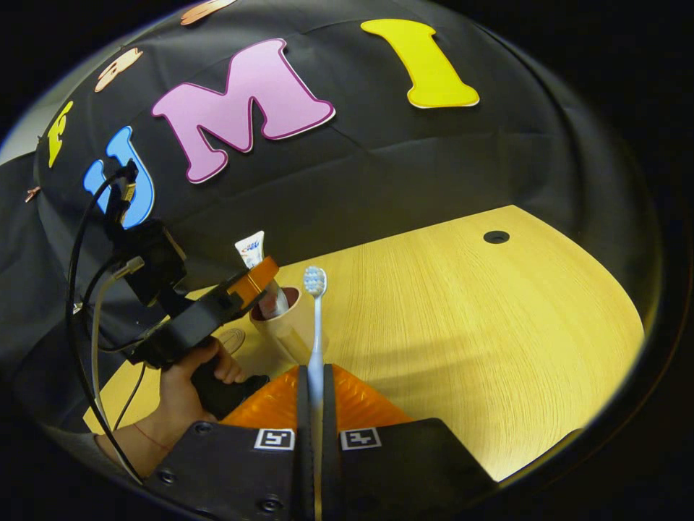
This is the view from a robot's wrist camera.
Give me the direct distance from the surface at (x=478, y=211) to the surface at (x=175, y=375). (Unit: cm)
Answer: Roughly 62.3cm in a straight line.
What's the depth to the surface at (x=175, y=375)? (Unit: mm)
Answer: Looks like 125mm.
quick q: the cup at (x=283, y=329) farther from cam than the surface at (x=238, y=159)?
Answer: No.
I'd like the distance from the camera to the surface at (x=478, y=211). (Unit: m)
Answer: Around 0.484m.
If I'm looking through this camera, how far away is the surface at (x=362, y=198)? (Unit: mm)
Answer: 480mm or so.
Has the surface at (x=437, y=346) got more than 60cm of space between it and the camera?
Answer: No.
